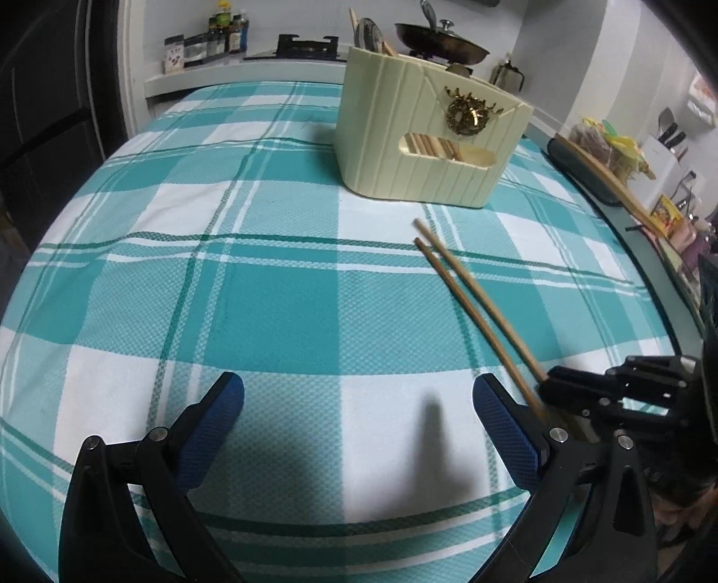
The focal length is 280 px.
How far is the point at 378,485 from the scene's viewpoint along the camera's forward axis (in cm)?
10.5

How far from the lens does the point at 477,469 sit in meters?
0.113

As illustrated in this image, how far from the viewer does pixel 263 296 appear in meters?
0.155

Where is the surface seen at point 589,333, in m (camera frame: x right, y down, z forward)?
(0.213, 0.033, 0.185)

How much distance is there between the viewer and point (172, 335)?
0.128 meters

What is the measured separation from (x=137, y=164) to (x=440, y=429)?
394 mm

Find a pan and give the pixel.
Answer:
[439,41]

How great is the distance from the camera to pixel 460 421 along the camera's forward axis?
129 mm

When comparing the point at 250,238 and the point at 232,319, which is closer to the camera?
the point at 232,319

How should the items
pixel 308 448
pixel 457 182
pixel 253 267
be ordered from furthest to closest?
1. pixel 457 182
2. pixel 253 267
3. pixel 308 448

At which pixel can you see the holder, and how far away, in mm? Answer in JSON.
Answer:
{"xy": [426, 134], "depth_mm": 183}

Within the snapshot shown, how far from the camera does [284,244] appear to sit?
181mm

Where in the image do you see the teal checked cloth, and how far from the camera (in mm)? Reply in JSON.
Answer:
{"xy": [269, 313], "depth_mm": 149}

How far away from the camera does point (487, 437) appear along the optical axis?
0.124m

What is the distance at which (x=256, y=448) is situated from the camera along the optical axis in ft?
0.350

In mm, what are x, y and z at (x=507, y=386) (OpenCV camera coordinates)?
(91, 54, 143)

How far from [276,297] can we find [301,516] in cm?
11.8

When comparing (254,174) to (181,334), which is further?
(254,174)

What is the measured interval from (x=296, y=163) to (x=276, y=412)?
0.228m

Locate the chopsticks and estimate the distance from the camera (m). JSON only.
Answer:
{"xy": [482, 293], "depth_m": 0.180}

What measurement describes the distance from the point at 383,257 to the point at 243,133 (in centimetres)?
25.8
